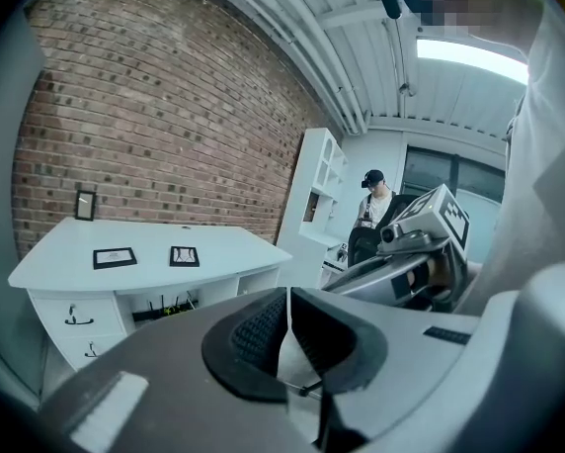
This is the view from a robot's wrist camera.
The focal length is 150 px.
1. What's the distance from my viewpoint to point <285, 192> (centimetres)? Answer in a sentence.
The camera sees point <285, 192> at a depth of 168.0 cm.
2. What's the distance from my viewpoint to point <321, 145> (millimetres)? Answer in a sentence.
The depth of point <321, 145> is 1402 mm.
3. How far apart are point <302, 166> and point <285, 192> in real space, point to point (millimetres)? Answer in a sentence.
The distance of point <302, 166> from point <285, 192> is about 348 mm.
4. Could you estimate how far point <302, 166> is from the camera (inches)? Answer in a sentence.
Relative to the camera, point <302, 166> sits at a depth of 60.3 in.
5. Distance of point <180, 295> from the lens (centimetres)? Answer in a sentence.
Point <180, 295> has a depth from the camera of 93.4 cm.
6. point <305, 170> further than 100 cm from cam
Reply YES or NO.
YES
